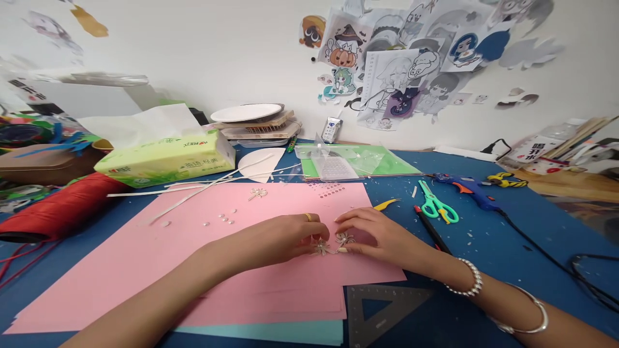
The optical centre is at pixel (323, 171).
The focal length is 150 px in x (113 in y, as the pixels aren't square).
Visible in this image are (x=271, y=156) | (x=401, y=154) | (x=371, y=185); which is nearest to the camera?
(x=371, y=185)

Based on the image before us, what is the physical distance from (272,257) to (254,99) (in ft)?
2.480

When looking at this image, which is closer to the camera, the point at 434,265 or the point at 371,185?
the point at 434,265

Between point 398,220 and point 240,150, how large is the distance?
0.449 meters

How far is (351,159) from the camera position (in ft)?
1.340

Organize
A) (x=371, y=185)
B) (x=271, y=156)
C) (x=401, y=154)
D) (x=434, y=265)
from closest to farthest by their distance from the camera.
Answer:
(x=434, y=265)
(x=371, y=185)
(x=271, y=156)
(x=401, y=154)

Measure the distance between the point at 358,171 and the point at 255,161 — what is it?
9.64 inches

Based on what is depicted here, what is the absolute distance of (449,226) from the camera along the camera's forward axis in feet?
0.894

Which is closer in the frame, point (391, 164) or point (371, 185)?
point (371, 185)

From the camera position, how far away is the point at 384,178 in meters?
0.363

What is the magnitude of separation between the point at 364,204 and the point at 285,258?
0.184 meters

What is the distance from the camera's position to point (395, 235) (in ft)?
0.582

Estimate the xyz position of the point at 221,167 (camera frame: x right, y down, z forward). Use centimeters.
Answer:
(-20.4, -1.1, 30.6)

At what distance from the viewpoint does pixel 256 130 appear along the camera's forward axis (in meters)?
0.434

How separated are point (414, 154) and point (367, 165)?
0.895 ft

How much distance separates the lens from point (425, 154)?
53.0cm

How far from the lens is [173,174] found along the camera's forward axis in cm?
28.9

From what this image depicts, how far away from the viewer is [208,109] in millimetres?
574

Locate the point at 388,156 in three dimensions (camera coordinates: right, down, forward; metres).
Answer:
(0.194, -0.059, 0.453)

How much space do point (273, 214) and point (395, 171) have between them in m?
0.305

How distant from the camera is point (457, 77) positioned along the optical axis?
407 mm

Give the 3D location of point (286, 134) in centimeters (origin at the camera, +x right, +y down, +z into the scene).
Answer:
(-9.9, -13.5, 41.5)
